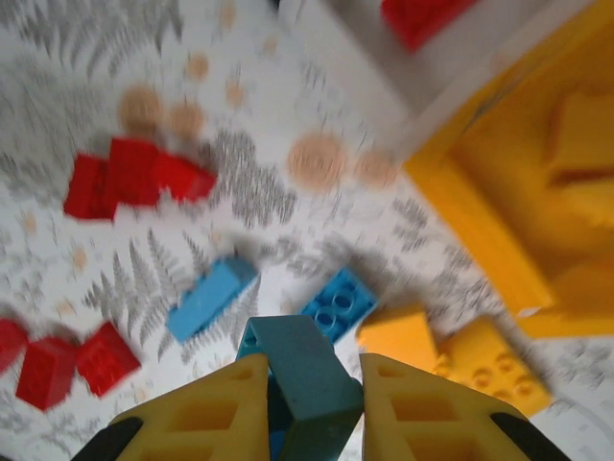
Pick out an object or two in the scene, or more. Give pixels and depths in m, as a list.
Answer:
- blue lego (306, 376): 0.087 m
- white container (423, 58): 0.235 m
- orange container (537, 192): 0.222 m

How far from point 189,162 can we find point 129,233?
0.262 feet

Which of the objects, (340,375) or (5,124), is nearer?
(340,375)

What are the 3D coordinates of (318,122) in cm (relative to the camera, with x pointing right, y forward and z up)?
(0.6, 25.5, 7.3)

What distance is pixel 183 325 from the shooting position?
0.818 feet

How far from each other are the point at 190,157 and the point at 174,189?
0.041 metres

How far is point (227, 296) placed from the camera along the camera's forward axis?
0.793ft

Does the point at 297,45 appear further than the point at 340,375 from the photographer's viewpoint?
Yes

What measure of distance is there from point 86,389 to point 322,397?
0.310m

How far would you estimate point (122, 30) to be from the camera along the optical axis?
289 millimetres

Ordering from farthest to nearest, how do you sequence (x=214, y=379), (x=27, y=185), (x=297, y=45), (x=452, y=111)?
(x=27, y=185)
(x=297, y=45)
(x=452, y=111)
(x=214, y=379)

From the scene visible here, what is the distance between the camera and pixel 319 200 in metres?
0.257

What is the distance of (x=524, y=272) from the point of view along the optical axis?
18.9 cm

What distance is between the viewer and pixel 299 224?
0.261 metres

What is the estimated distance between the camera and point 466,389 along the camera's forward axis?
0.233 ft

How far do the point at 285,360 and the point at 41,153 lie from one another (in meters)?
0.326

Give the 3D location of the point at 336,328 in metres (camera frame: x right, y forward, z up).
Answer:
(0.017, 0.236, -0.062)

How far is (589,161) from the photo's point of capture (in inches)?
7.84
